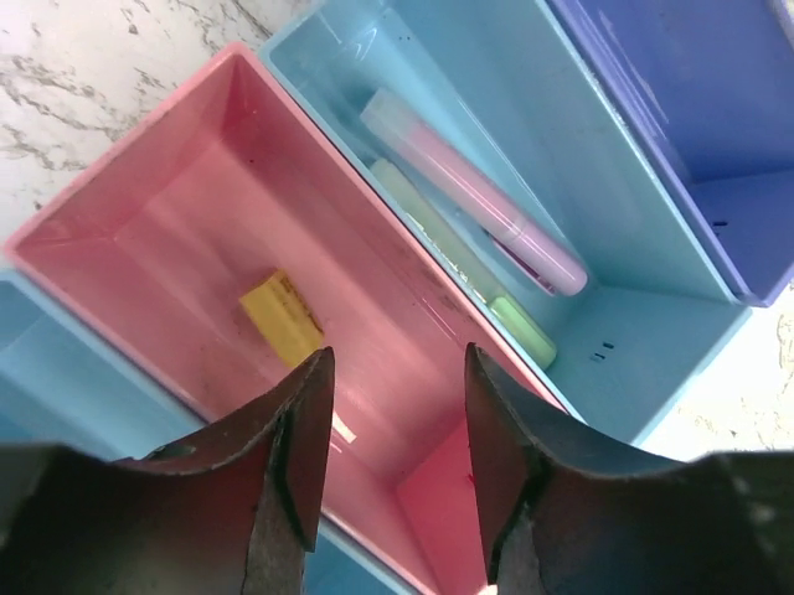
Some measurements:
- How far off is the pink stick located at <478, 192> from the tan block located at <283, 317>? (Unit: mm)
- Approximately 88 millimetres
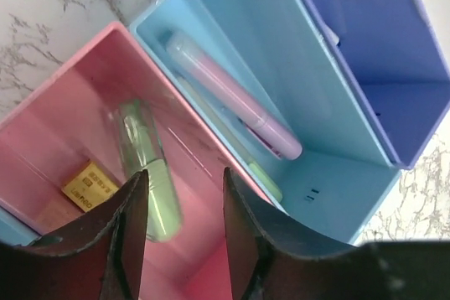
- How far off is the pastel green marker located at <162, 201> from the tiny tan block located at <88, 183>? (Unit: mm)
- Approximately 45 millimetres
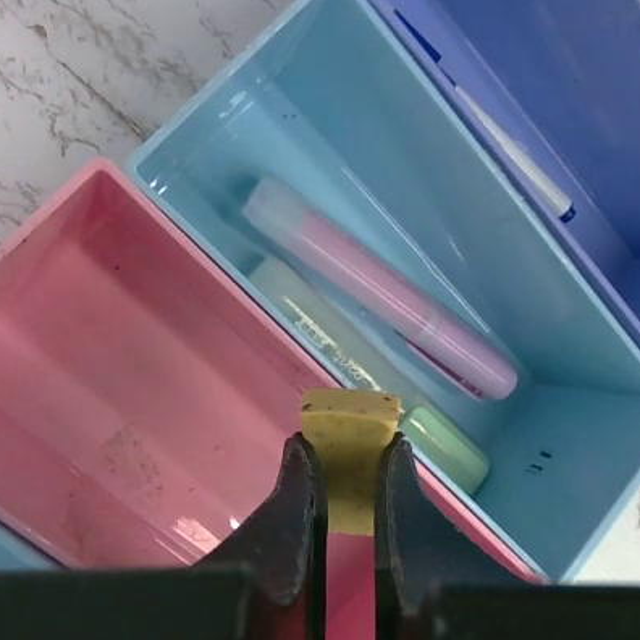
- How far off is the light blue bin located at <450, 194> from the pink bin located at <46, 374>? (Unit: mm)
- Approximately 139 millimetres
